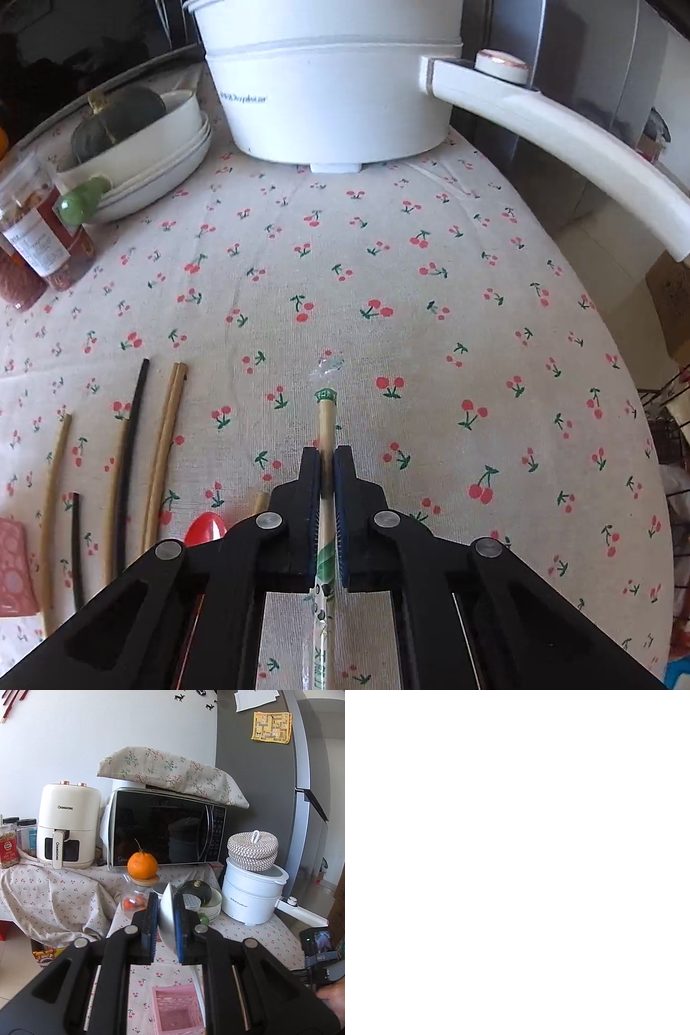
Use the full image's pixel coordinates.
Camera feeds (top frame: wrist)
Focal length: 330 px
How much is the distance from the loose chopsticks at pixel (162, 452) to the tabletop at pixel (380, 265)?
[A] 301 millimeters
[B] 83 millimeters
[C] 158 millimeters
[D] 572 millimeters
C
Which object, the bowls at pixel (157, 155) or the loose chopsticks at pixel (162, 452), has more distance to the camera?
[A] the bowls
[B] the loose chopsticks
A
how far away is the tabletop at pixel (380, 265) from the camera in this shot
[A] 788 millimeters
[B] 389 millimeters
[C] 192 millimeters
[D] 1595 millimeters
C
